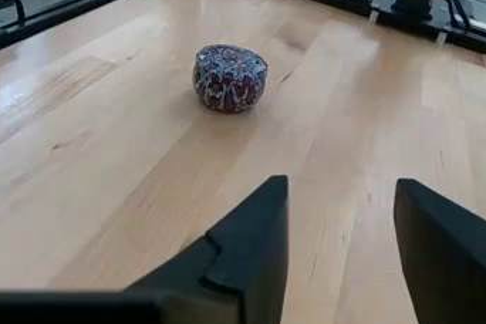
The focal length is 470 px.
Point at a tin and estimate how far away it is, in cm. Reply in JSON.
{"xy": [230, 77], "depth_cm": 37.0}
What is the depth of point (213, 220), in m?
0.285
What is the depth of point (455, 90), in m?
0.551
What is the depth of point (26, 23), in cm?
43.3
